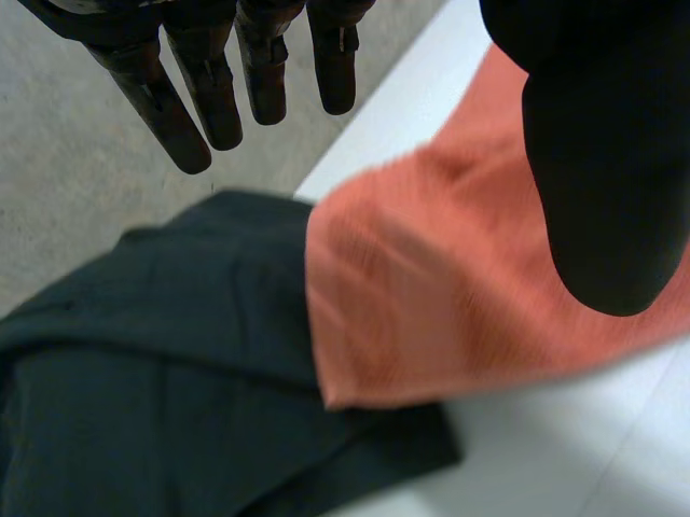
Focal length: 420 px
Which is at less depth: the surface at [126, 152] or the surface at [64, 397]? -> the surface at [64, 397]
Along the viewing direction, how far away is the surface at [142, 459]? Round it. -> about 21 cm
For the surface at [418, 58] and the surface at [175, 433], whose distance to the camera is larger? -> the surface at [418, 58]
Quick one: depth of the surface at [60, 129]? Round it. -> about 53 cm
depth from camera for the surface at [508, 442]
Round it. -> about 22 cm
How far would I have to move to get from the surface at [508, 442] to the surface at [142, 459] in a straight line? Round it. -> about 18 cm
